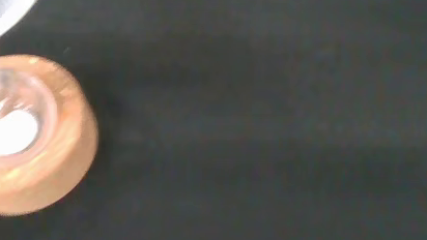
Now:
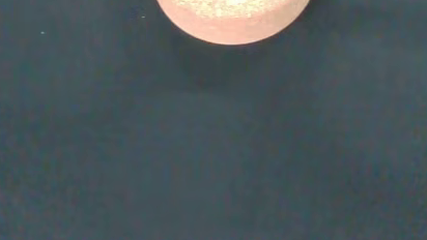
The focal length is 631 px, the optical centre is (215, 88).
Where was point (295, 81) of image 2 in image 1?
[79, 238]
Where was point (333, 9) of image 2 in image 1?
[110, 169]
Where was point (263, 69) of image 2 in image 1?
[51, 232]
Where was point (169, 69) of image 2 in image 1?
out of view
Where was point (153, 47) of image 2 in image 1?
out of view
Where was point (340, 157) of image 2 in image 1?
out of view
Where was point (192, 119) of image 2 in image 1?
out of view
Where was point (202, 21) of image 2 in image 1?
out of view
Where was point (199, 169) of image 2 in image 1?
out of view
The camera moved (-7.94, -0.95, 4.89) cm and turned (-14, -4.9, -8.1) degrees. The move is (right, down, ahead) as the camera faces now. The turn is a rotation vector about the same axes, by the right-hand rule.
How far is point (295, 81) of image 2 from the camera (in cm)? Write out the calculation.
In image 1: (79, 238)
Lens distortion: small
Without the rotation = (79, 238) rotated by (14, 4.9, 8.1) degrees = (129, 64)
Shift in x = 129 - 295 = -166 px
Pixels from centre = 129 - 215 = -86 px
Depth = (focal length × move right - pixels from centre × move ahead) / shift = (631 × (-7.94) - (-86) × 4.89) / (-166) = (-5010.14 - (-420.54)) / (-166) = -4589.6 / (-166) = 27.6 cm
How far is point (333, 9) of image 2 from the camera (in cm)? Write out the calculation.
In image 1: (110, 169)
Lens distortion: small
Without the rotation = (110, 169) rotated by (14, 4.9, 8.1) degrees = (165, 3)
Shift in x = 165 - 333 = -168 px
Pixels from centre = 165 - 215 = -50 px
Depth = (focal length × move right - pixels from centre × move ahead) / shift = (631 × (-7.94) - (-50) × 4.89) / (-168) = (-5010.14 - (-244.5)) / (-168) = -4765.64 / (-168) = 28.4 cm
